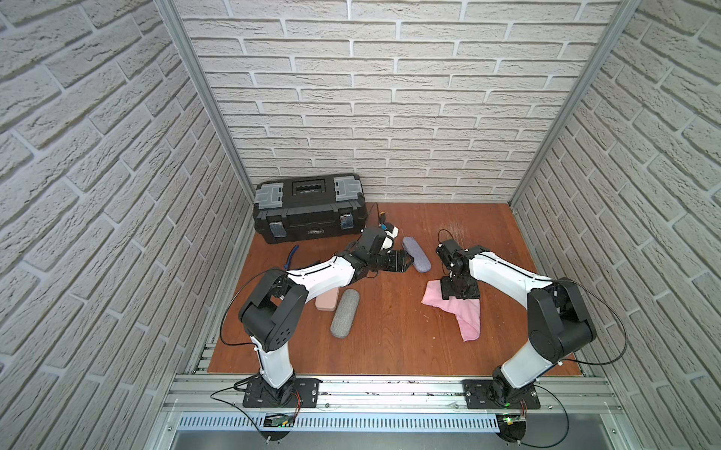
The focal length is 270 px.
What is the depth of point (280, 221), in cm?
96.9
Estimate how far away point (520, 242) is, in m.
1.10
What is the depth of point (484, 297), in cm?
94.8
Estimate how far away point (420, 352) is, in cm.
83.3
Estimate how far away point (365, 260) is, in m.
0.71
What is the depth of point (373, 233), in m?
0.71
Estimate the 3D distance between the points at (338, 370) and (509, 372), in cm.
45.9
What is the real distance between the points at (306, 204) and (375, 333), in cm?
50.1
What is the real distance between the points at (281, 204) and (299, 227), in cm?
10.5
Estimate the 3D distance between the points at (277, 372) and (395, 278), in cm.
50.6
